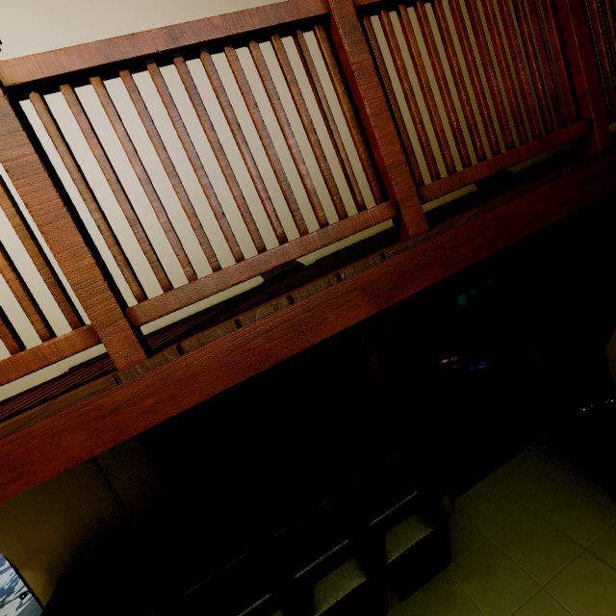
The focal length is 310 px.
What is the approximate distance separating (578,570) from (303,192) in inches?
148

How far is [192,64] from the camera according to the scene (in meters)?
2.32

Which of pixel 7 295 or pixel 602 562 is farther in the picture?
pixel 602 562

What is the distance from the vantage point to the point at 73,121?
2133 mm

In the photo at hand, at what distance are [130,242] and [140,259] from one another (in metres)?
0.14

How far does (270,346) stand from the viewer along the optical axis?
110 cm

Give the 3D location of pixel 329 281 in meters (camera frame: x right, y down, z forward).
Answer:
(0.08, -0.10, 1.15)

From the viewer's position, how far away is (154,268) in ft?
3.33

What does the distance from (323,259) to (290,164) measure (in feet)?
2.80

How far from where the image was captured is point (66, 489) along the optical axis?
225cm

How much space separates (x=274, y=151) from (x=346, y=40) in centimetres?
48

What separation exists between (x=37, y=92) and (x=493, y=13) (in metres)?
1.76

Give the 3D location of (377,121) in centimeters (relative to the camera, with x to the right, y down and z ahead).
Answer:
(27, -71, 117)

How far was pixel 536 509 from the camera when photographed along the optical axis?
117 inches

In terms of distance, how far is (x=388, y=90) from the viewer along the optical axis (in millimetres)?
1208

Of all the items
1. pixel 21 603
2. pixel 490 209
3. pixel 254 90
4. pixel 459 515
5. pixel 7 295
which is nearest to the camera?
pixel 490 209

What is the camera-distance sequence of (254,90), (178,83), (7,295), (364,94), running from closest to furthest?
(364,94) → (7,295) → (178,83) → (254,90)

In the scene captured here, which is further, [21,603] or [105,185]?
[21,603]

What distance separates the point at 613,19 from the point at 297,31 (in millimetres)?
1649

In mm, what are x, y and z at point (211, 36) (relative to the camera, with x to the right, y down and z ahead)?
(-314, -884, 1001)

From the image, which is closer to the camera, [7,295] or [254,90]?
[7,295]

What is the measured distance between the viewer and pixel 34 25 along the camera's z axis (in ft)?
6.69

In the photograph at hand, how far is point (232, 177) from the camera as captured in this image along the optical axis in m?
1.06
